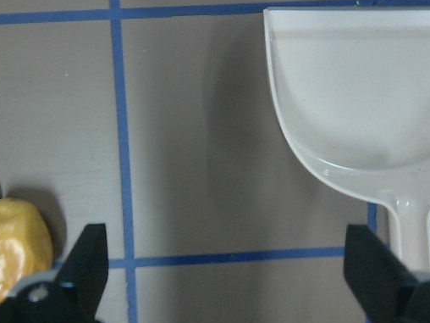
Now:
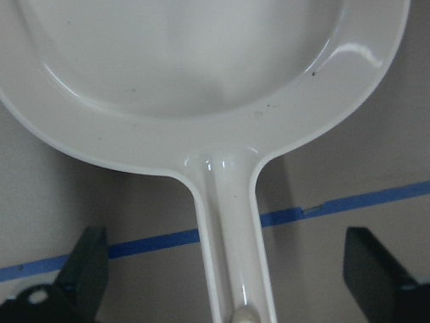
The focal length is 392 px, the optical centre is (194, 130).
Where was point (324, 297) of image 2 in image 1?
out of view
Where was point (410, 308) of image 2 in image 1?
on the gripper
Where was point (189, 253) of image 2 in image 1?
hidden
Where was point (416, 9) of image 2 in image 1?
out of view
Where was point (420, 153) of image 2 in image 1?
out of view
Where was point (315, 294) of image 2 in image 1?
out of view
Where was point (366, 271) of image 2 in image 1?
on the gripper
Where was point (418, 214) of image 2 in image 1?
out of view
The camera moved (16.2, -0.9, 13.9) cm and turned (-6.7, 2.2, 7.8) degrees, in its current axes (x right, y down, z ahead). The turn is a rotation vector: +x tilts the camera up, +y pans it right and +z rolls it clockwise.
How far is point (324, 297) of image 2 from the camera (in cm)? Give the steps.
Match in image 1: out of view, so can't triangulate
Depth ≈ 27.6 cm
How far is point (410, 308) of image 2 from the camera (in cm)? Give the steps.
Match in image 1: it moves with the camera, so can't triangulate
Depth ≈ 9.6 cm
